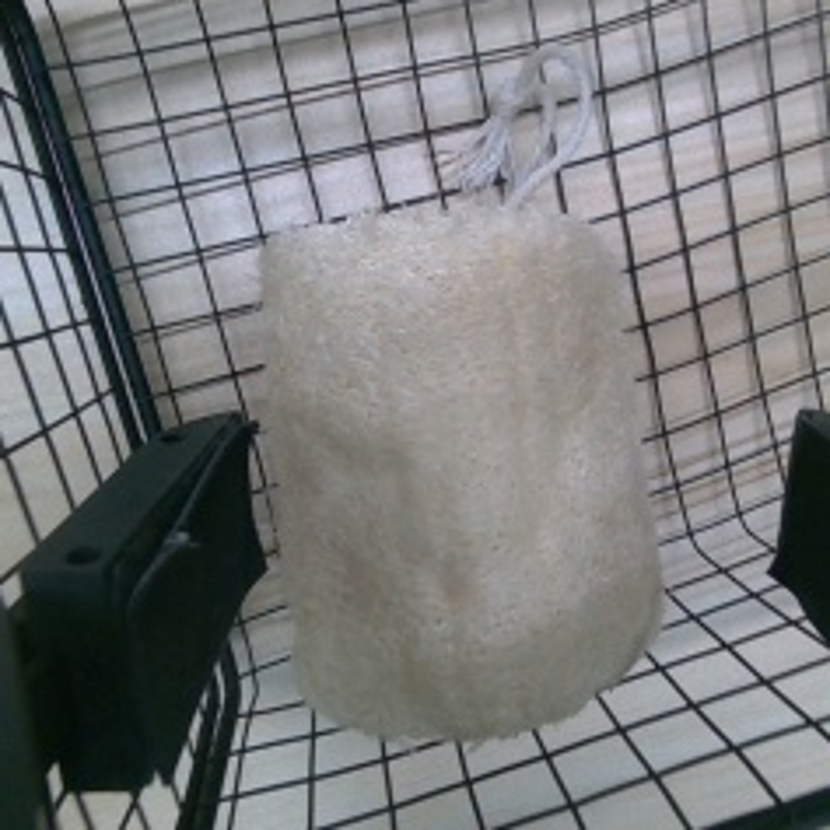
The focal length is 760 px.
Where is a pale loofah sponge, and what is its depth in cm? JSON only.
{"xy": [457, 478], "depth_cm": 10.6}
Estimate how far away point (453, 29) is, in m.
0.16
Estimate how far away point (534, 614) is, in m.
0.11
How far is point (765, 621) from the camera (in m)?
0.19
